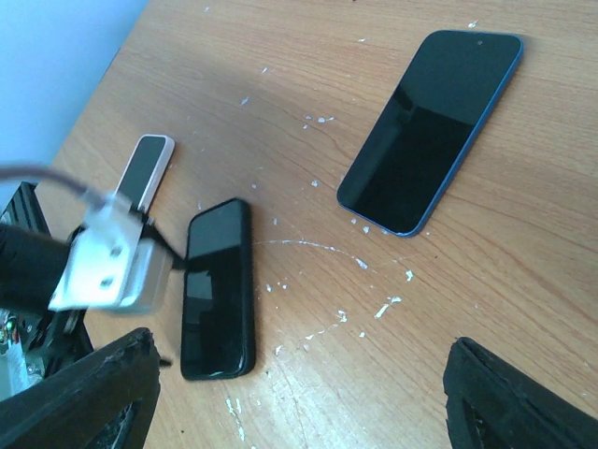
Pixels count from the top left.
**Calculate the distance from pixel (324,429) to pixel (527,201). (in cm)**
18.4 cm

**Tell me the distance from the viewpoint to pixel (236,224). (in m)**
0.323 m

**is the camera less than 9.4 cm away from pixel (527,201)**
no

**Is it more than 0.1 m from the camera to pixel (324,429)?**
yes

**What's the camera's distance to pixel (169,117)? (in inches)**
18.6 in

